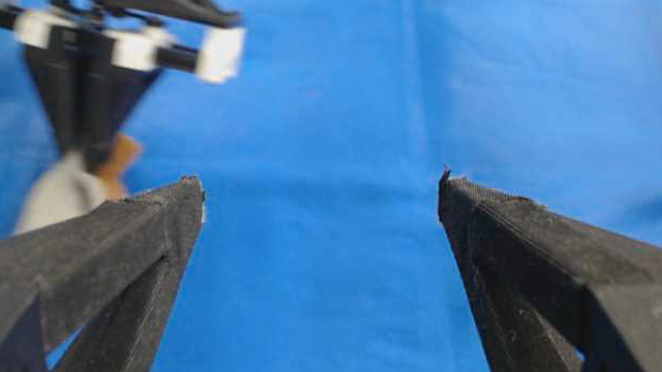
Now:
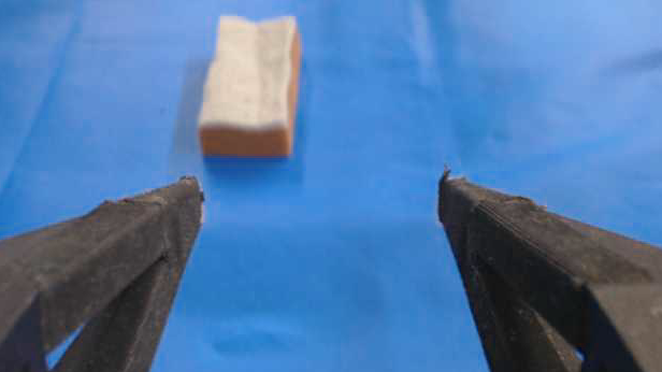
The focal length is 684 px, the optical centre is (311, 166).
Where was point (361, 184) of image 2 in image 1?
out of view
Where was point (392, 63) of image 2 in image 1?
[386, 194]
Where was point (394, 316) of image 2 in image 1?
out of view
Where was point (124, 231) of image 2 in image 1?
on the gripper
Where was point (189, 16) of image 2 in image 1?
[154, 113]
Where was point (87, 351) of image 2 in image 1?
on the gripper
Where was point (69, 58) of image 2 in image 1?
[9, 171]
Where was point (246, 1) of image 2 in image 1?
[221, 93]
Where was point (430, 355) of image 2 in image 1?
out of view
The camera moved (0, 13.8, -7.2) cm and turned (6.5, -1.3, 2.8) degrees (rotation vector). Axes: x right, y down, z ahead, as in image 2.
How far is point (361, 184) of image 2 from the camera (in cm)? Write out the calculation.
Same point in image 1: out of view, so can't triangulate
Depth ≈ 42.2 cm
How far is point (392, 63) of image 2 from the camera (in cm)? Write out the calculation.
Same point in image 1: (386, 194)
Lens distortion: small
With the camera's turn undone = (386, 194) rotated by (-6.5, 1.3, -2.8) degrees = (406, 268)
Parallax in y = 268 - 63 = 205 px
Pixels from centre = 268 - 166 = 102 px
Depth = (focal length · move down - pixels from centre · move ahead) / parallax = (684 · 13.8 - 102 · (-7.2)) / 205 = (9439.2 - (-734.4)) / 205 = 10173.6 / 205 = 49.6 cm
